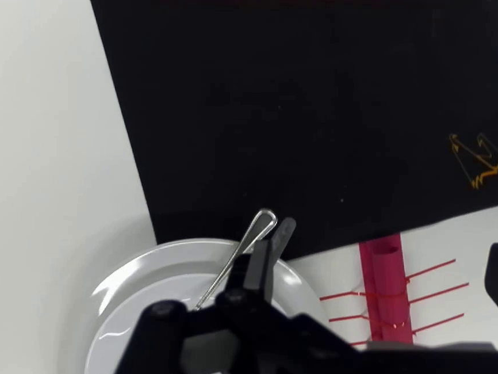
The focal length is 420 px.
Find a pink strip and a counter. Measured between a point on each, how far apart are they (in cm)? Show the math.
Pink strip: pixel (390, 276), depth ≈ 38.2 cm
Counter: pixel (26, 144), depth ≈ 33.5 cm
Difference in the image plane ≈ 32.0 cm
Depth difference = 38.2 − 33.5 = 4.7 cm
Total distance = √(difference in the image plane² + depth difference²) = √(32.0² + 4.7²) = 32.3 cm
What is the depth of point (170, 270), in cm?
35.0
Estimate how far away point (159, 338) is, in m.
0.098
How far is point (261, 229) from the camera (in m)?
0.343
